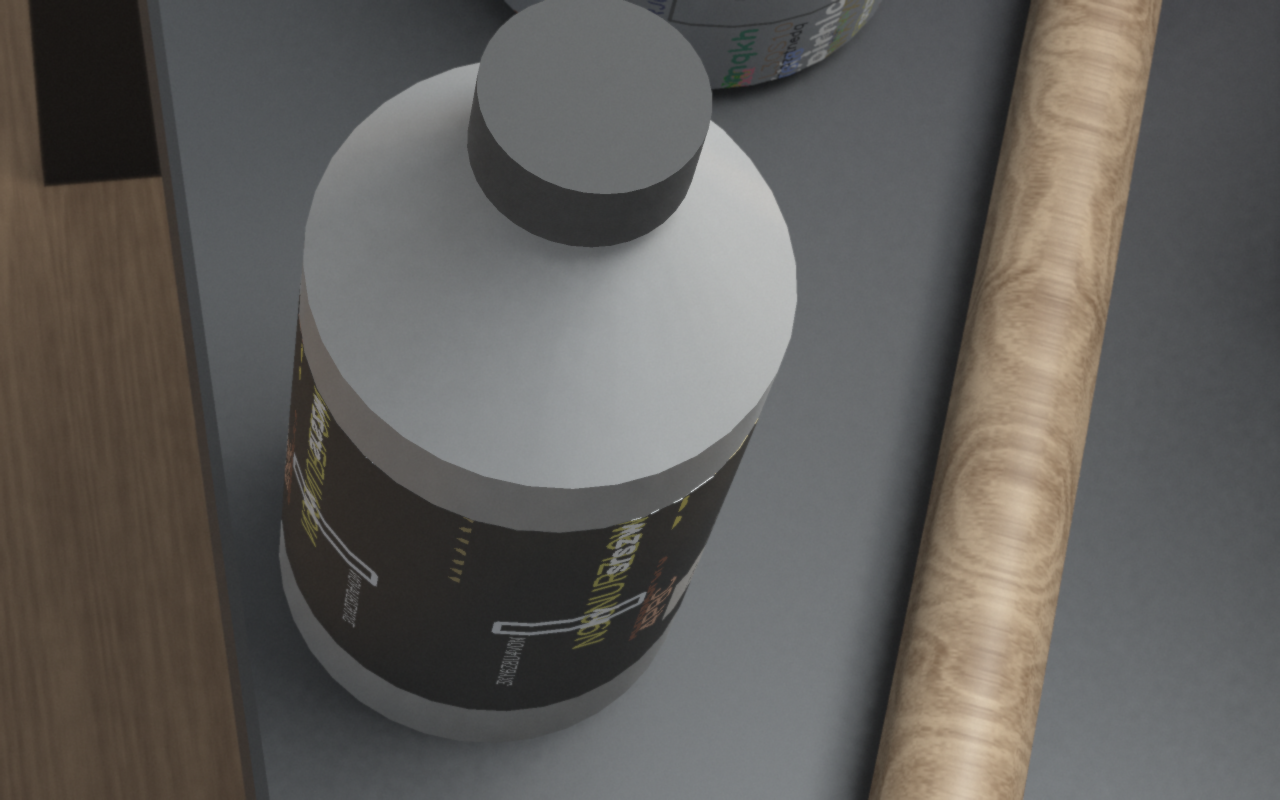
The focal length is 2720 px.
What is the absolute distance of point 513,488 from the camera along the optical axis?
0.366 metres

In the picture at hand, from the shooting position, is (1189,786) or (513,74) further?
(1189,786)

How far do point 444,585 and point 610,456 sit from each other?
0.151 feet

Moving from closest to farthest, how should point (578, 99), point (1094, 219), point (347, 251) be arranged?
point (578, 99) → point (347, 251) → point (1094, 219)

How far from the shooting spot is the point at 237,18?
0.510m

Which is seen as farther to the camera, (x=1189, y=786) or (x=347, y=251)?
(x=1189, y=786)

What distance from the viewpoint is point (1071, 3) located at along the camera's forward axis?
0.511m

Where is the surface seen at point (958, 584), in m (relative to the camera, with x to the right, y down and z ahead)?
(0.053, 0.031, 0.452)

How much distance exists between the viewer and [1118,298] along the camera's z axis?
0.511 m

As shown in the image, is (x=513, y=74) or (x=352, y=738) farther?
(x=352, y=738)

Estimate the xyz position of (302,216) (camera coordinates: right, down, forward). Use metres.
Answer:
(-0.061, -0.033, 0.492)

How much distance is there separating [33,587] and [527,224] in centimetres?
94.6

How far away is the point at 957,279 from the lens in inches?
19.97

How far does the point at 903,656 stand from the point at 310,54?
6.32 inches

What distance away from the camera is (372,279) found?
0.364 meters

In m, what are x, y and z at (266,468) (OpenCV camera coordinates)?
(-0.064, 0.012, 0.468)

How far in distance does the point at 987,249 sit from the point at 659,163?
16.4 cm

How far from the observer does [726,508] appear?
478 millimetres

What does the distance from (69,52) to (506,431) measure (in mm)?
934

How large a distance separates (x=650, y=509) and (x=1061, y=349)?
0.397 ft

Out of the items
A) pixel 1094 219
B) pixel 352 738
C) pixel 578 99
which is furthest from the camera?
pixel 1094 219

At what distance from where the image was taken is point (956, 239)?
0.511 meters

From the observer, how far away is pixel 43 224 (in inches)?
52.55
